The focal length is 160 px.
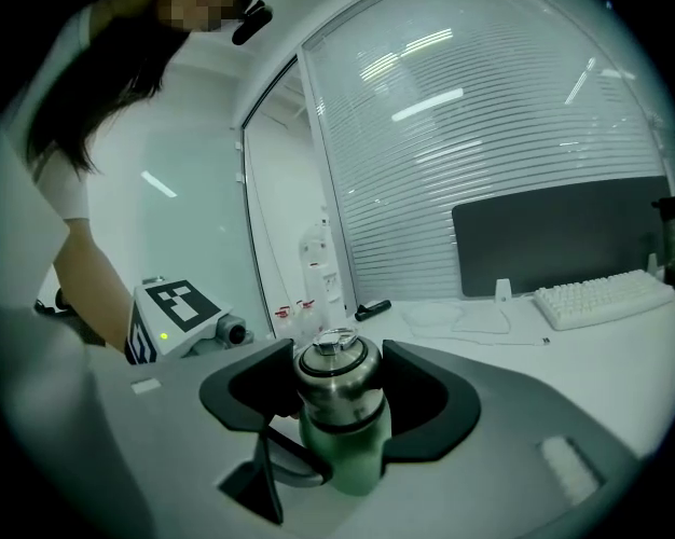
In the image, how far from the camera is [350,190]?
0.555m

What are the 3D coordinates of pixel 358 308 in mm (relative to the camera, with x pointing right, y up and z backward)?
(57, -107, -433)

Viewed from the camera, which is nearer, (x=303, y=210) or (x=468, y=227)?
(x=468, y=227)

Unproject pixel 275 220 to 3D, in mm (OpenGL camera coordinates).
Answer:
(-669, 525, -1642)

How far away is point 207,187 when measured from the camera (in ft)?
3.183

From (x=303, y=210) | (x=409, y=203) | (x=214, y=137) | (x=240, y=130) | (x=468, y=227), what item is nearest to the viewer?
(x=468, y=227)

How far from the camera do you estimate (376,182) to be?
489 millimetres

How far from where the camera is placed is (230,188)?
1.087 metres

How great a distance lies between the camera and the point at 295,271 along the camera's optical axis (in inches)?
70.26

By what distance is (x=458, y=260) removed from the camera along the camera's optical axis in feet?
1.157

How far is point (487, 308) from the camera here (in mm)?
288

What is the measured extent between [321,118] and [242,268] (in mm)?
1122

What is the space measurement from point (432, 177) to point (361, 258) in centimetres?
35.0

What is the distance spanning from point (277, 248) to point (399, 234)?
1.427 meters

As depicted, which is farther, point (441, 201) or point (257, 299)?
point (257, 299)

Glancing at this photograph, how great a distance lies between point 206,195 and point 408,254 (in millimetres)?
1409

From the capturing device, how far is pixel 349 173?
54.2 cm

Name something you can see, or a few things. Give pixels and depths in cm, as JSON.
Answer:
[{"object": "steel lid", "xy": [338, 370], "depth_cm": 8.7}]
